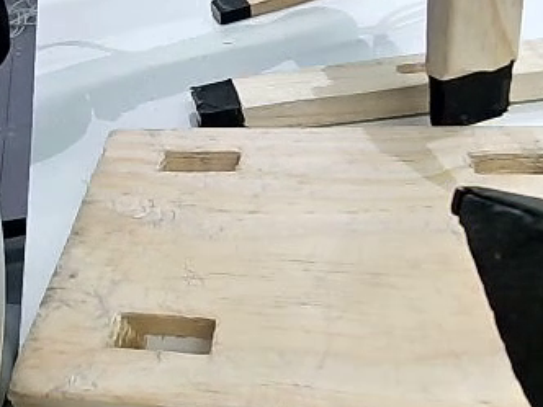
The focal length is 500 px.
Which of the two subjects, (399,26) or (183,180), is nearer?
(183,180)

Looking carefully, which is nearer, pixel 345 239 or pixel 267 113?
pixel 345 239

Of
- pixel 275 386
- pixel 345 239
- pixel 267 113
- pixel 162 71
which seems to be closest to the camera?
pixel 275 386

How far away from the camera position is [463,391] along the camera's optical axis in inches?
6.44

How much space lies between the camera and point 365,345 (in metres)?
0.174

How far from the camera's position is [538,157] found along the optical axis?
23.3 cm

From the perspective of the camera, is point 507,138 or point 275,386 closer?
point 275,386

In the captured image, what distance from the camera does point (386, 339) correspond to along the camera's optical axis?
0.175 meters

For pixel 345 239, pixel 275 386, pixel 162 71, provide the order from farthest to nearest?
pixel 162 71
pixel 345 239
pixel 275 386

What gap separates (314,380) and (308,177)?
92mm

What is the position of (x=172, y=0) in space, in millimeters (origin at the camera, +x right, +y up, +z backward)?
(-84, 172, -405)

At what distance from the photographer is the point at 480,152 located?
23.5cm

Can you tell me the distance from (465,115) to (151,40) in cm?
23.2

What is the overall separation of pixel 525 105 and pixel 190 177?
19.0 centimetres

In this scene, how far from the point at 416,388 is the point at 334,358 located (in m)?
0.025

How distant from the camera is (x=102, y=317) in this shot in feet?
0.599

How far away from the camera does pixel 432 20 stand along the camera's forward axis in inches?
9.24

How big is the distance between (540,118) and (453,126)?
64 mm

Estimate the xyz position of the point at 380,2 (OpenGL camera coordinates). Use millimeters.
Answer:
(81, 152, -379)

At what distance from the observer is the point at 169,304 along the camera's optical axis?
0.185 m

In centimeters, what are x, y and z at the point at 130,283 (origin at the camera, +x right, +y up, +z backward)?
(-5.6, -3.1, -19.2)

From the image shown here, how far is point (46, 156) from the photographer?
0.281 m

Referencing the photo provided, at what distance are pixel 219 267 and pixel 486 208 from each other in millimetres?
123
